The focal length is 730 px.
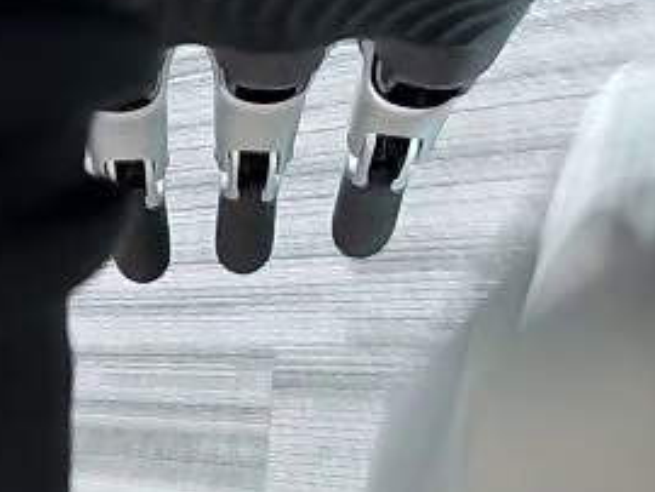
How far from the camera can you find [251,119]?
146 mm

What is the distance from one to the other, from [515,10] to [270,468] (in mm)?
507

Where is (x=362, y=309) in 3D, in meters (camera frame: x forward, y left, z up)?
(0.579, -0.026, -0.050)

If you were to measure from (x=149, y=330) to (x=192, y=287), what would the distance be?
0.185 ft

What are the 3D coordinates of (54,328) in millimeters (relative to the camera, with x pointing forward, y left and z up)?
(61, 24, -7)

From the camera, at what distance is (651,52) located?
56.1cm

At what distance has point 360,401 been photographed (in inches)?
22.01

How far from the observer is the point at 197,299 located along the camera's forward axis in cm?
63.1

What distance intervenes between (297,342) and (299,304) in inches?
1.27

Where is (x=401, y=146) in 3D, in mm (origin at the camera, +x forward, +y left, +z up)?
(160, -15, 20)

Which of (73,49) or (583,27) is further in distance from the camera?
(583,27)

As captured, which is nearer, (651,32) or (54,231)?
(54,231)

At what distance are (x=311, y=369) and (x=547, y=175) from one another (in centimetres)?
21.8

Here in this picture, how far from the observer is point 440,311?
55.7cm

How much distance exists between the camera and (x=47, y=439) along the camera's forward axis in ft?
0.201

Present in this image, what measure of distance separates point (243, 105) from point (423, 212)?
1.477ft

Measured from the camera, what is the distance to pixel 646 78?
557mm

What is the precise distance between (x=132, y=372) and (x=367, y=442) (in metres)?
0.221

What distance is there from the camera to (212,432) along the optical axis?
590 millimetres

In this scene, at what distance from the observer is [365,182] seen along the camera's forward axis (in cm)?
17.3
